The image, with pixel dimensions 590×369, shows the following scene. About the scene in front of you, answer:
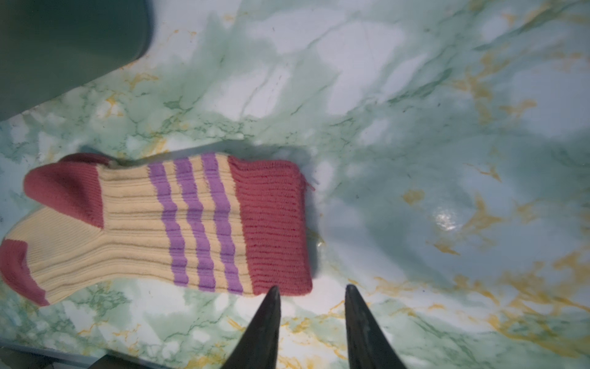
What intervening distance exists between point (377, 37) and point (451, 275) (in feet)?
0.383

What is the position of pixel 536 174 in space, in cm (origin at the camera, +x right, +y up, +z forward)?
(9.8, 0.2, 8.9)

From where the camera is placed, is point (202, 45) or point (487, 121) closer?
point (487, 121)

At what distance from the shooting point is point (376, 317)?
12.3cm

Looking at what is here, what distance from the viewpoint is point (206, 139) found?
0.131 m

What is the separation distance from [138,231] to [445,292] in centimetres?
20.3

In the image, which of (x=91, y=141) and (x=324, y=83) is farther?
(x=91, y=141)

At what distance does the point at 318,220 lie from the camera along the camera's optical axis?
121 mm

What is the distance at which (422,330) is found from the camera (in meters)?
0.117

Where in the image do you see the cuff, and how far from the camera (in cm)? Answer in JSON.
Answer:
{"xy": [274, 224], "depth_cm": 11.6}

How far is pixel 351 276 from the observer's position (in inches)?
4.81

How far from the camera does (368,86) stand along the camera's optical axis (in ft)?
0.327

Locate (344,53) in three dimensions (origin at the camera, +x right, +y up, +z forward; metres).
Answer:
(0.016, 0.057, 0.100)

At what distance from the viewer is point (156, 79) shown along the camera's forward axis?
0.432ft

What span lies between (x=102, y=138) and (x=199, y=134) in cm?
9.0

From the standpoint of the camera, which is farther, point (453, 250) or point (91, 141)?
point (91, 141)

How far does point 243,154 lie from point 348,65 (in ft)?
0.245

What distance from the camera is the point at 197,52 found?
0.120m
